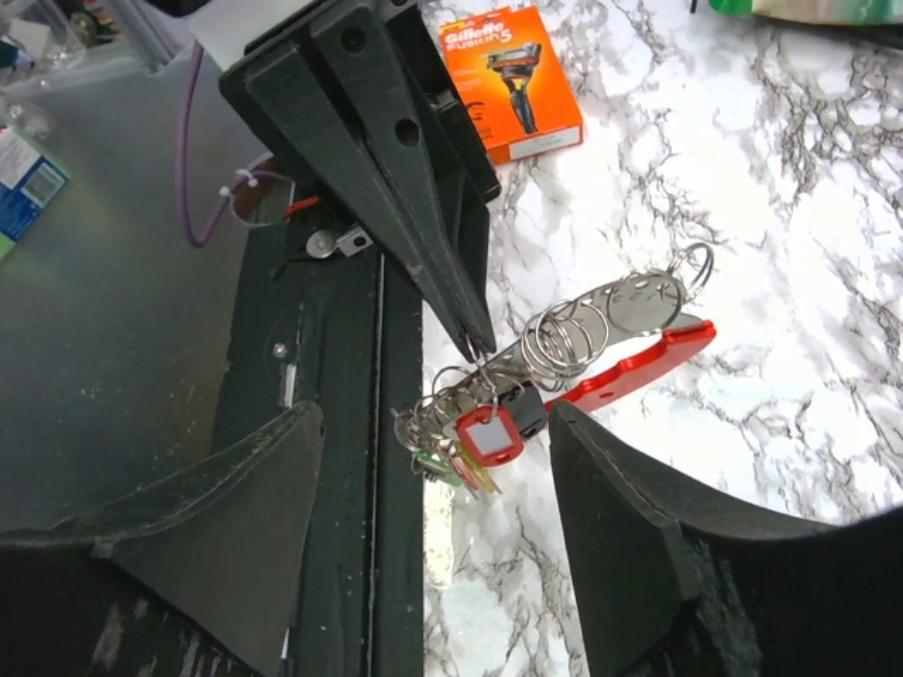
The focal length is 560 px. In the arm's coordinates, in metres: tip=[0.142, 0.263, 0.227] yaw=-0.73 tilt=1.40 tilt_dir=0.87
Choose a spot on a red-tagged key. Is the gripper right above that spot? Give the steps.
Red-tagged key: at (494, 443)
Spot straight below the gripper: (512, 550)
Error right in the image ≈ 0.006 m, ignoring height (the point only appears left of the landing spot because of the viewpoint)
Error up in the image ≈ 0.023 m
Image right, in the arm's axes = (cos(yaw), sin(yaw)) = (cos(-0.73), sin(-0.73)) = (0.745, -0.667)
Image up, in the arm's axes = (-sin(yaw), cos(yaw)) = (0.667, 0.745)
Move = error right × image right + error up × image up = 0.006 × (0.745, -0.667) + 0.023 × (0.667, 0.745) = (0.020, 0.013) m
New position = tip + move = (0.142, 0.263) + (0.020, 0.013) = (0.162, 0.276) m
Length of the move = √(0.020² + 0.013²) = 0.024 m
Lined up (within 0.02 m)? 0.024 ≥ 0.02, so no
